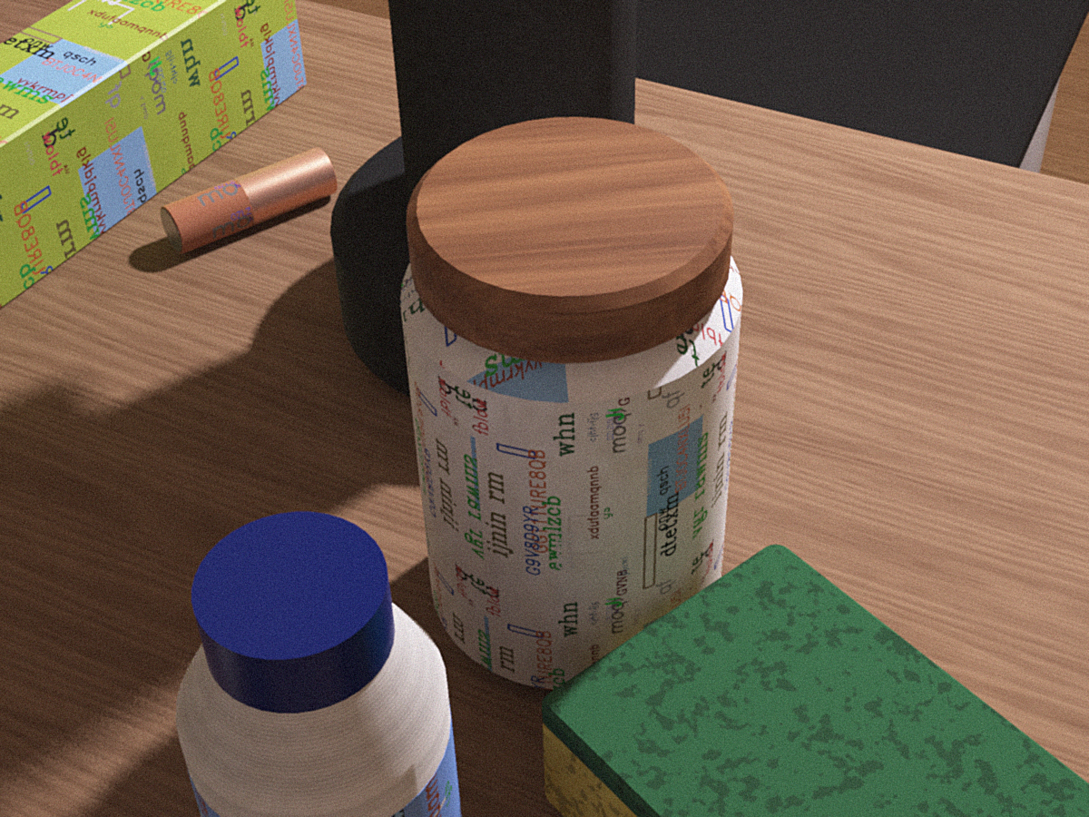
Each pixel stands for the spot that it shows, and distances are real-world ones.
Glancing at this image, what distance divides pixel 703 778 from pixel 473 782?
0.190 ft

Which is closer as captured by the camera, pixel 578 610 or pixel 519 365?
pixel 519 365

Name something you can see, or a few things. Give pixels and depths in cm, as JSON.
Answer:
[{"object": "battery", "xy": [248, 200], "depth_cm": 46.0}, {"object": "jar", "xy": [570, 387], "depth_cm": 28.2}]

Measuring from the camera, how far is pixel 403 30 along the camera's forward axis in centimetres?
36.7

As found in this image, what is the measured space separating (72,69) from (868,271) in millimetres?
228

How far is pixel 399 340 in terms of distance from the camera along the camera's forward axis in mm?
396

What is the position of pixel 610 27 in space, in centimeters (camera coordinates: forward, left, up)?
(36.1, -1.5, 8.5)

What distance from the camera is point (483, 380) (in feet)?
0.935

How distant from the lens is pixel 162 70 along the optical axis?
0.465 meters

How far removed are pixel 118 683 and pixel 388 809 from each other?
11.2 centimetres

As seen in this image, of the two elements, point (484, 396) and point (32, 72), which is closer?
point (484, 396)

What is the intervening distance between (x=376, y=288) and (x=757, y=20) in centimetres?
103.3

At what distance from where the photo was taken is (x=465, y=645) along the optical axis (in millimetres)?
343

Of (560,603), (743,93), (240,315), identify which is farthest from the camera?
(743,93)

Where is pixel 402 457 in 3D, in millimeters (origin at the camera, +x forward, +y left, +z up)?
(398, 35, -12)

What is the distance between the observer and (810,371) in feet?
1.369

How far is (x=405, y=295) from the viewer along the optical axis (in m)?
0.303

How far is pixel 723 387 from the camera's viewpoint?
0.989ft
